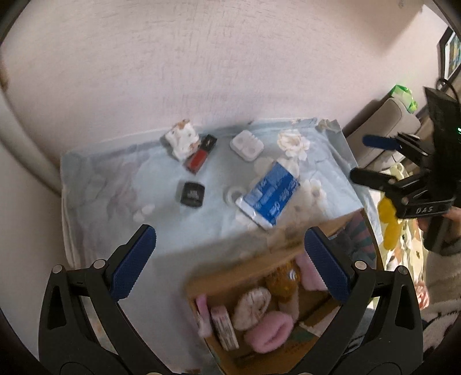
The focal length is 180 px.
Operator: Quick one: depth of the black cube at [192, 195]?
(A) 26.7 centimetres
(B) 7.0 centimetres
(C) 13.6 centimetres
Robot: A
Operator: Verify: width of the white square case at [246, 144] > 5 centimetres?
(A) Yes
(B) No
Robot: A
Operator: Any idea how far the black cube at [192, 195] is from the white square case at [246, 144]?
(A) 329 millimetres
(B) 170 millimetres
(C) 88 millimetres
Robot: B
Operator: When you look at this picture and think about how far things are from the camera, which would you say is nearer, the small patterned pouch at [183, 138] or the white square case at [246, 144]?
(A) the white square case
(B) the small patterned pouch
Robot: B
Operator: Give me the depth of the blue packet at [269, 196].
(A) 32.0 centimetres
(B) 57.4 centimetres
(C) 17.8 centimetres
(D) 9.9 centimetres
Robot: A
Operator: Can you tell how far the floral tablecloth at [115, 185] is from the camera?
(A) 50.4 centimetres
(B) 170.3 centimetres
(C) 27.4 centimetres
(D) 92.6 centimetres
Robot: C
